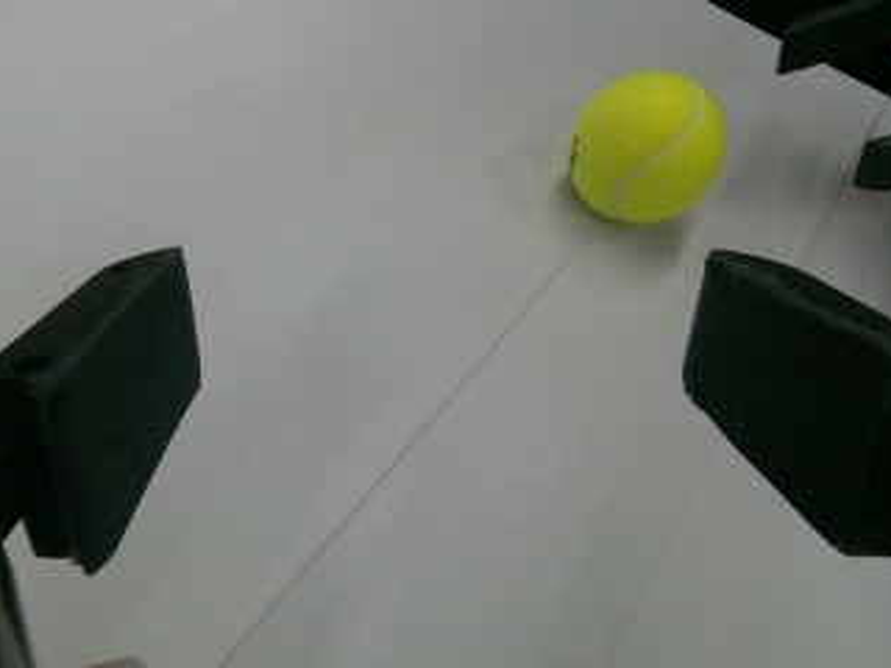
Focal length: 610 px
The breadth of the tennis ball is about six centimetres.
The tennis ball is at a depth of twenty-five centimetres.
